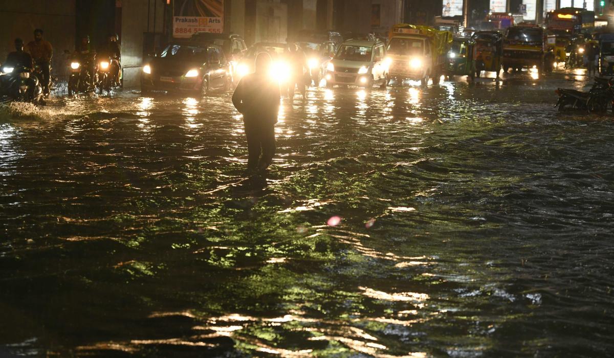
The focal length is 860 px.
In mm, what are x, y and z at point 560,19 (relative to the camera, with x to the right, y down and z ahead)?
(22949, -14474, 78250)

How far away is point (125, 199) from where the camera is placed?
9859 mm

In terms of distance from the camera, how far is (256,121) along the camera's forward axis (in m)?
12.3

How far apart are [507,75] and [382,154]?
36870 mm

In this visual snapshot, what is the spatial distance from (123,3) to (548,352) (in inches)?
1013

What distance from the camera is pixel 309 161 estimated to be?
13430 mm

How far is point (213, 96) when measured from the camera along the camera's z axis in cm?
2617

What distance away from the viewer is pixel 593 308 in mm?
6266

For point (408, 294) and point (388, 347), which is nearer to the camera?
point (388, 347)

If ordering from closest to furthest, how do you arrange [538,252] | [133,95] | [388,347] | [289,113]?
[388,347] < [538,252] < [289,113] < [133,95]

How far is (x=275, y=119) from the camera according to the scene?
12.4m

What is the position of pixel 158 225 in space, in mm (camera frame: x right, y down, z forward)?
(-1468, 457, 8539)

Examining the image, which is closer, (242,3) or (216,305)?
(216,305)

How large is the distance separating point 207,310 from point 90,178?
5.79 metres

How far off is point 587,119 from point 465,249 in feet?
52.6

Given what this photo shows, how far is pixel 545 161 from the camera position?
14445 mm

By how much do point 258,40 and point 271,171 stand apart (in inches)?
1385

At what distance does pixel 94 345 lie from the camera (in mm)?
5082

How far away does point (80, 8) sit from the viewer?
2691 cm

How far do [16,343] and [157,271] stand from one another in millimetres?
1841

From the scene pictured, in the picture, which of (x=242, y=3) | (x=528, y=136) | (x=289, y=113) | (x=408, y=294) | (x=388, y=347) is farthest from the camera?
(x=242, y=3)

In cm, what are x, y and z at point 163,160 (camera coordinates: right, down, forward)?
(-215, -27, 1297)

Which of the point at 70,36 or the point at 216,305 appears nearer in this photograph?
the point at 216,305
